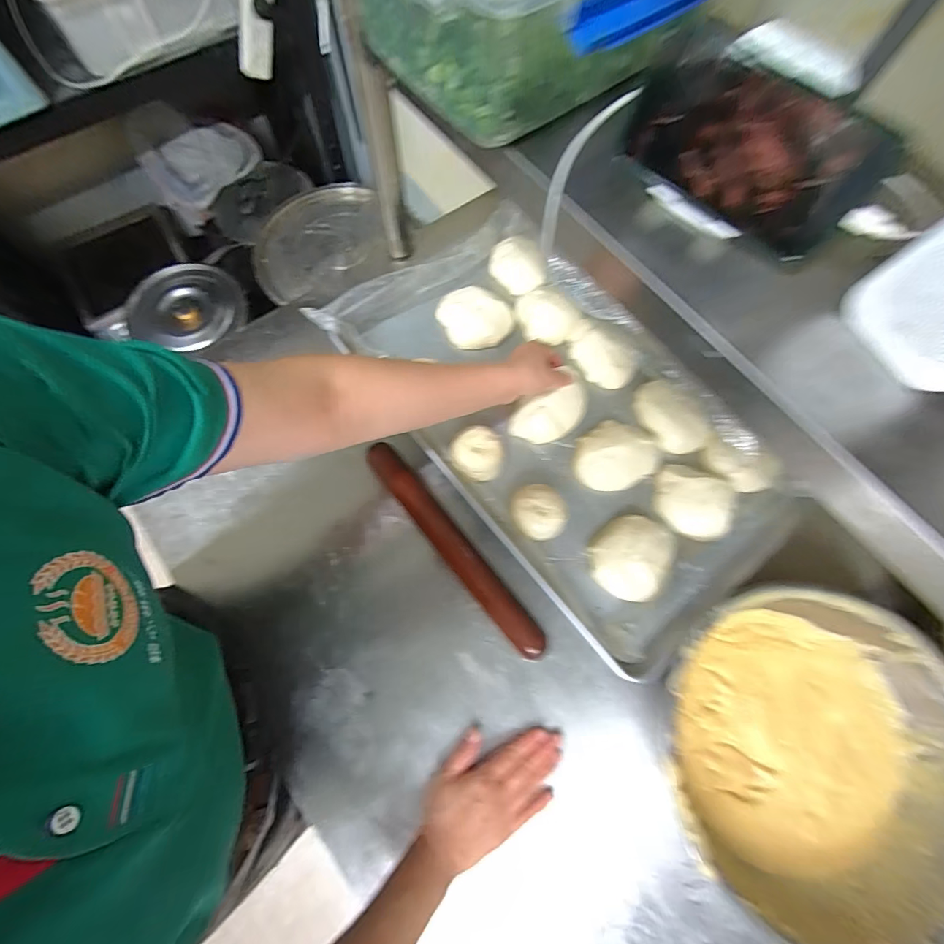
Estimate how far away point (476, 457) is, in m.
0.513
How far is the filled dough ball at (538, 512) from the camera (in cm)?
50.6
